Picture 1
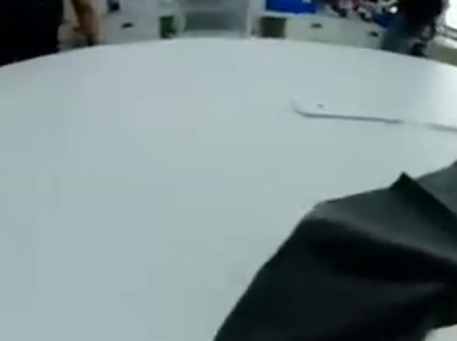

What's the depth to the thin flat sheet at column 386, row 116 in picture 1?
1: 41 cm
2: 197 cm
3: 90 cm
1
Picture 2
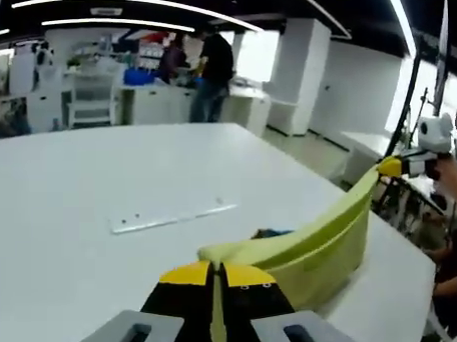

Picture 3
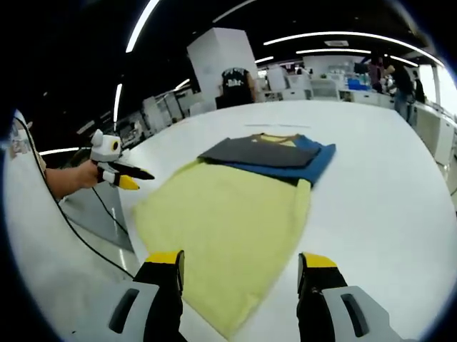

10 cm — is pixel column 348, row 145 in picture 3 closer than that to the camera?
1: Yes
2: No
2
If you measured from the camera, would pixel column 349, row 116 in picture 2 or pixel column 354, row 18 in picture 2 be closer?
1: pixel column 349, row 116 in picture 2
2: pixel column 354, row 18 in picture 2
2
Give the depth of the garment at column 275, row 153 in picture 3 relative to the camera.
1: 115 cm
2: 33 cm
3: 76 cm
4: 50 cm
2
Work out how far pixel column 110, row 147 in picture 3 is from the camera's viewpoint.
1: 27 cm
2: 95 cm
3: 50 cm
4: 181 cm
1
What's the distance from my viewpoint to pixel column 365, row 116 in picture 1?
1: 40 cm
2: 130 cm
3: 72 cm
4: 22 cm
1
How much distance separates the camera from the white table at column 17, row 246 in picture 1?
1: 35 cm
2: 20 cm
2
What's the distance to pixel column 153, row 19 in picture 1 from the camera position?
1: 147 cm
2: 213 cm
2
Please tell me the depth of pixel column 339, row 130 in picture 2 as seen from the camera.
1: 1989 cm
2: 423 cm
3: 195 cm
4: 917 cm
2
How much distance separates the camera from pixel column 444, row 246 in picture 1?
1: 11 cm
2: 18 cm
2
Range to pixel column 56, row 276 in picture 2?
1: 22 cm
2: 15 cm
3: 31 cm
1
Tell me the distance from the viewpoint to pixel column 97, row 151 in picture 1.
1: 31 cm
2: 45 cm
1
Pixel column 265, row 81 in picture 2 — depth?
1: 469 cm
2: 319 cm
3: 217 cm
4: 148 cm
1
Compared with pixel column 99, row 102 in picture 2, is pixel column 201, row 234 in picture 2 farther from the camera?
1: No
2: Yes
1
